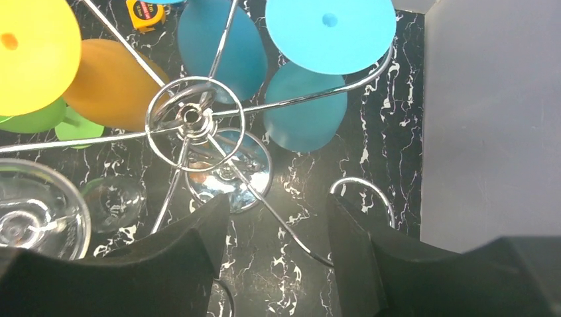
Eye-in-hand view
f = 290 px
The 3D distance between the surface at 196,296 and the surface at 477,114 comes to 44.3cm.
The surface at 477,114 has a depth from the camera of 39.8cm.
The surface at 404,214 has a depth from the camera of 50.9cm.
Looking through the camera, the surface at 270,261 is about 47.2cm away.
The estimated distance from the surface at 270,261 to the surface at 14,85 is 40.3cm.
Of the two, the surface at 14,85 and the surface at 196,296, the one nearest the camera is the surface at 196,296.
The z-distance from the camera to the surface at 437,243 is 46.2cm.
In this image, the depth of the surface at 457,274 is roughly 4.5cm.
